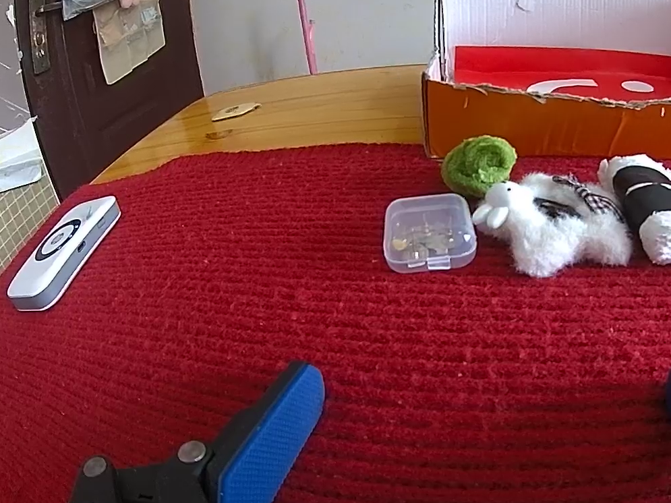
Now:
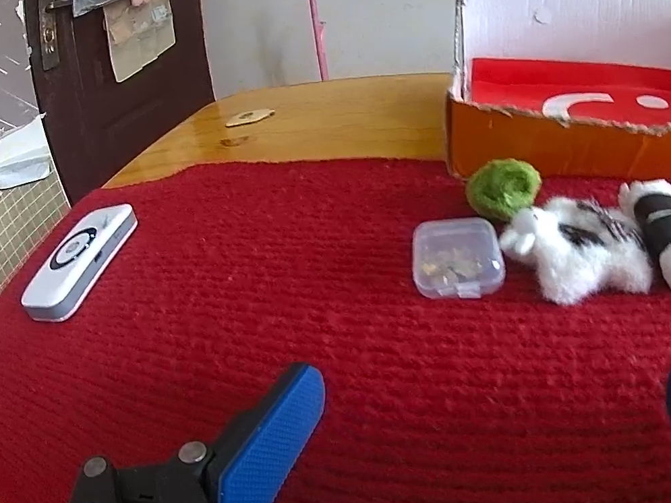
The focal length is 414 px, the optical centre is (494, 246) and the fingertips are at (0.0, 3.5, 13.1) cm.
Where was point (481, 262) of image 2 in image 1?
[453, 236]
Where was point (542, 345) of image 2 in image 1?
[514, 318]
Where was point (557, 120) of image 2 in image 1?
[533, 96]
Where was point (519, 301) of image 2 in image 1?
[492, 274]
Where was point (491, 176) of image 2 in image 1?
[466, 153]
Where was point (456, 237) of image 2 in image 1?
[428, 212]
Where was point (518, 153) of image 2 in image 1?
[495, 131]
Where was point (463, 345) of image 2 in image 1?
[432, 319]
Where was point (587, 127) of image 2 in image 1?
[563, 102]
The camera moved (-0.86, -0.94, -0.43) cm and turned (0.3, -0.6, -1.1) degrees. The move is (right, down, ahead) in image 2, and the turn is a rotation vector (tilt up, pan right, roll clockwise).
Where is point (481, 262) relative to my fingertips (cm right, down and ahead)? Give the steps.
Match in image 1: (453, 236)
Lens distortion: small
Corrected for the turn = (453, 236) rotated by (-0.3, 0.6, 1.1) degrees = (458, 237)
Shift in y = 237 − 262 = -25 px
Pixels from centre = 237 − 246 = -9 px
Depth = (focal length × move down − pixels from centre × move ahead) ÷ shift = (414 × (-0.94) − (-9) × (-0.43)) ÷ (-25) = (-389.16 − 3.87) ÷ (-25) = -393.03 ÷ (-25) = 15.7 cm
Right of the camera = (x − centre x) × depth ÷ focal length = (481 − 494) × 15.7 ÷ 414 = -0.5 cm
Down from the camera = (y − centre y) × depth ÷ focal length = (262 − 246) × 15.7 ÷ 414 = 0.6 cm
From the fingertips = (right, down, depth) − fingertips = (-0.5, 0.6, 15.7) − (0.0, 3.5, 13.1) = (-0.5, -2.9, 2.6) cm
Is that point where the fingertips would close? no
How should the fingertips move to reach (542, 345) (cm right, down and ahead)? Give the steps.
Match in image 1: (514, 318)
Lens distortion: small
Corrected for the turn = (514, 318) rotated by (-0.3, 0.6, 1.1) degrees = (517, 321)
Shift in x = 517 − 542 = -25 px
Pixels from centre = 517 − 494 = 23 px
Depth = (focal length × move right − pixels from centre × move ahead) ÷ shift = (414 × (-0.86) − 23 × (-0.43)) ÷ (-25) = (-356.04 − (-9.89)) ÷ (-25) = -346.15 ÷ (-25) = 13.8 cm
Right of the camera = (x − centre x) × depth ÷ focal length = (542 − 494) × 13.8 ÷ 414 = 1.6 cm
Down from the camera = (y − centre y) × depth ÷ focal length = (345 − 246) × 13.8 ÷ 414 = 3.3 cm
From the fingertips = (right, down, depth) − fingertips = (1.6, 3.3, 13.8) − (0.0, 3.5, 13.1) = (1.6, -0.2, 0.7) cm
Is that point where the fingertips would close? maybe
